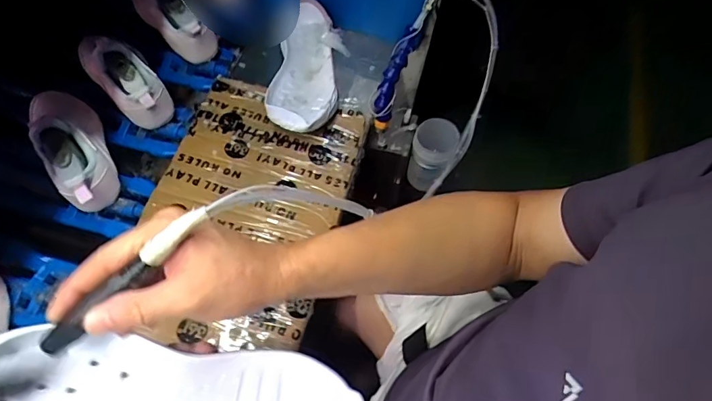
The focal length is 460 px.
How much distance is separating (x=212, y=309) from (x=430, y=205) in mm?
197

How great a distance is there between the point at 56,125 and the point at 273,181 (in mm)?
282

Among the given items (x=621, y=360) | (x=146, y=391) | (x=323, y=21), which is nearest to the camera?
(x=621, y=360)

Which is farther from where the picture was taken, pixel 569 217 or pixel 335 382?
pixel 335 382

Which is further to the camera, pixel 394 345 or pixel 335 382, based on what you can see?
pixel 394 345

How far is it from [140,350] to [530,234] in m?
0.318

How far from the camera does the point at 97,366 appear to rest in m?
0.323

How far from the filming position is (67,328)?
0.278 m

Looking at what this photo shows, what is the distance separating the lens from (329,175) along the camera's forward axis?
0.629 m

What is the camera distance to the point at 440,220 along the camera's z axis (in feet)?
1.210

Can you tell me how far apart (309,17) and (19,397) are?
0.621m

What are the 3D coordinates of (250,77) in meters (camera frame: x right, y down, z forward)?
(-0.168, -0.197, 0.735)

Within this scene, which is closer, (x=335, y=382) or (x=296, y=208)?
(x=335, y=382)

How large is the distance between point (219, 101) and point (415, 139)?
0.312m

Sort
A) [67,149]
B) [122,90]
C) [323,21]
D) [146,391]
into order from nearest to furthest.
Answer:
[146,391] → [67,149] → [323,21] → [122,90]

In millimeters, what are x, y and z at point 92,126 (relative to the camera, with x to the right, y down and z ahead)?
(-372, -105, 641)

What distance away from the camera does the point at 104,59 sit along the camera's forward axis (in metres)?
0.904

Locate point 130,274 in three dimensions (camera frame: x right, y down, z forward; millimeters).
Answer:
(-137, 45, 276)

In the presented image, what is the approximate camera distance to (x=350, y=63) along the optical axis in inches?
28.03

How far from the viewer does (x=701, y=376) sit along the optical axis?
169 mm

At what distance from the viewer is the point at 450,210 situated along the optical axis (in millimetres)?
376

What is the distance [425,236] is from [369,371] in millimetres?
509

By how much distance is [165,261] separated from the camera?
279 millimetres
